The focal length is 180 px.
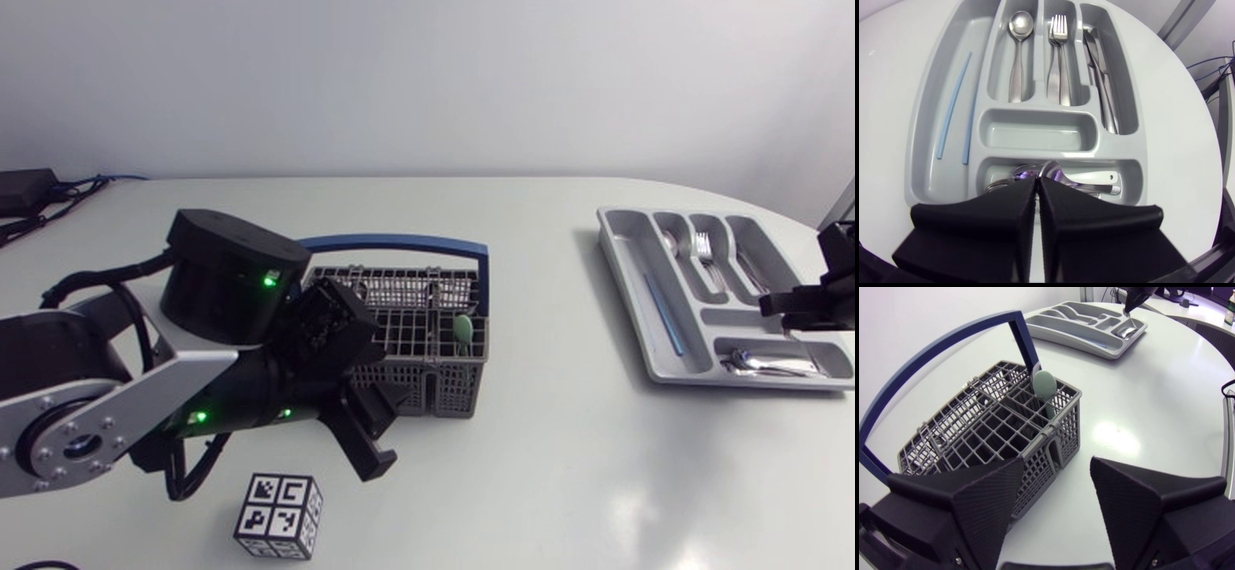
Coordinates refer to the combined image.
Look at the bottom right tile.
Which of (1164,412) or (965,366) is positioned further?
(965,366)

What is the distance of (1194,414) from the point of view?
0.885 feet

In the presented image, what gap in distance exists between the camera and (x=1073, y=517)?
8.72 inches

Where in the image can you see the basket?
(986, 420)

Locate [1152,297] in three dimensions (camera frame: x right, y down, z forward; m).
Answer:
(0.719, -0.894, 0.809)

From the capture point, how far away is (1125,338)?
0.437 metres

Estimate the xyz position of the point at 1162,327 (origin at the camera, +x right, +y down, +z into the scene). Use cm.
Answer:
(44.6, -38.4, 49.8)

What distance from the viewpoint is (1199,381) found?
31.7 cm

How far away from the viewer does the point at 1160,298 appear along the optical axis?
2.559ft

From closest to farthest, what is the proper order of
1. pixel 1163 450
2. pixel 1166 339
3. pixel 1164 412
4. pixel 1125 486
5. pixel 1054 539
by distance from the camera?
pixel 1125 486 < pixel 1054 539 < pixel 1163 450 < pixel 1164 412 < pixel 1166 339

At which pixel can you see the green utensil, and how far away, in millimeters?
(1044,387), 175 millimeters

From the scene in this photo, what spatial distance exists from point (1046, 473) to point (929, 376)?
590 mm

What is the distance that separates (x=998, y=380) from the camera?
22.2 cm

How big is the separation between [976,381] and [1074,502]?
21.9cm

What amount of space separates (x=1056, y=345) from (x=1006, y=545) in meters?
0.500

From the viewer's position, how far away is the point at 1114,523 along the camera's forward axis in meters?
0.073

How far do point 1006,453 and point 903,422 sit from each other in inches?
18.22

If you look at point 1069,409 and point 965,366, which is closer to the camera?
point 1069,409

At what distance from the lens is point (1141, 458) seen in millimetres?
250
